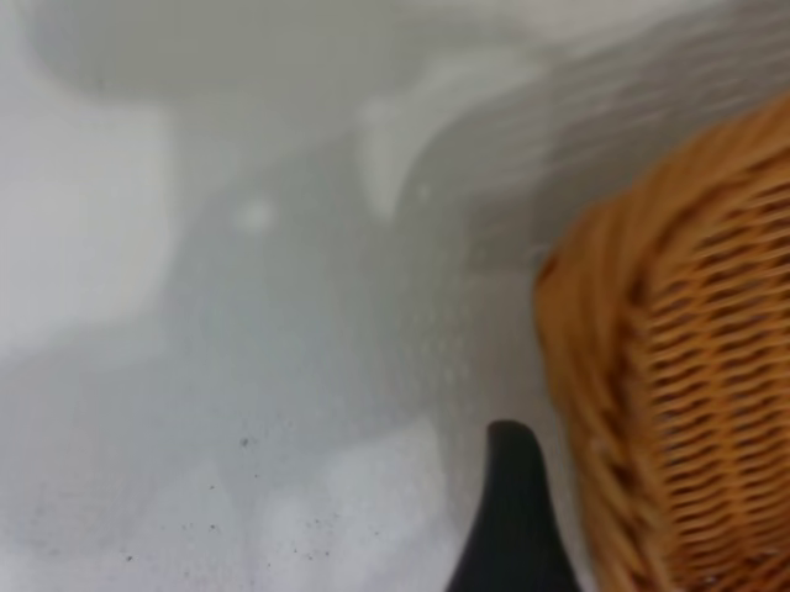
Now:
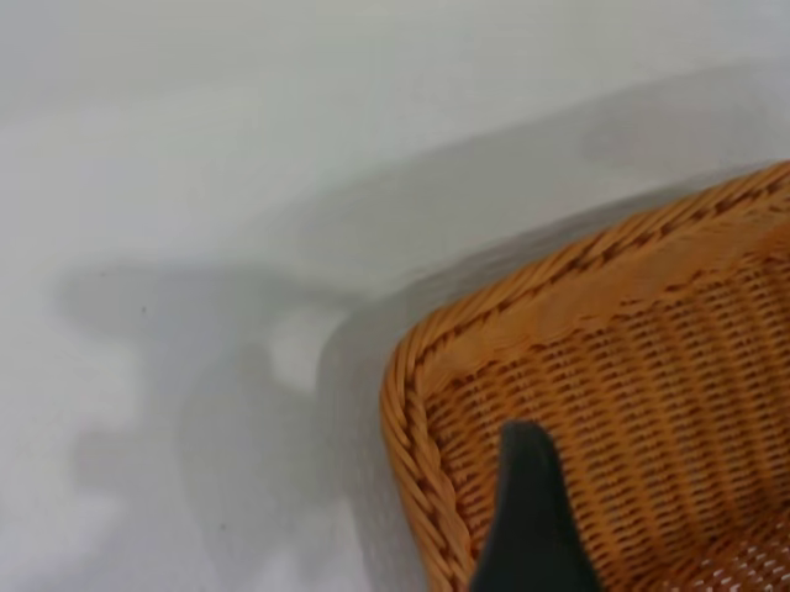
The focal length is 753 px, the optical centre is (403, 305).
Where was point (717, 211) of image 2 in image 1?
out of view
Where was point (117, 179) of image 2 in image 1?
out of view
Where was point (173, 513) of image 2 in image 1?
[173, 418]
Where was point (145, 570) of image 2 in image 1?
[132, 496]
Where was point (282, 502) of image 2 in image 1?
[337, 406]
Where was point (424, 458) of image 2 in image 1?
[636, 424]
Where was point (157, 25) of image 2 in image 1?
out of view
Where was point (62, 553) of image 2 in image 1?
[3, 471]
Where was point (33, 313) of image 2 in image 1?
out of view
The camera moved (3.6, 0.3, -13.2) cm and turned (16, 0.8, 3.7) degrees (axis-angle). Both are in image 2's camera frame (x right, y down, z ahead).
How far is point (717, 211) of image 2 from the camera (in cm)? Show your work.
In image 1: out of view, so can't triangulate
Estimated depth ~ 30.6 cm
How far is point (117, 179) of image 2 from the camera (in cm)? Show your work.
In image 1: out of view, so can't triangulate
Estimated depth ~ 32.9 cm
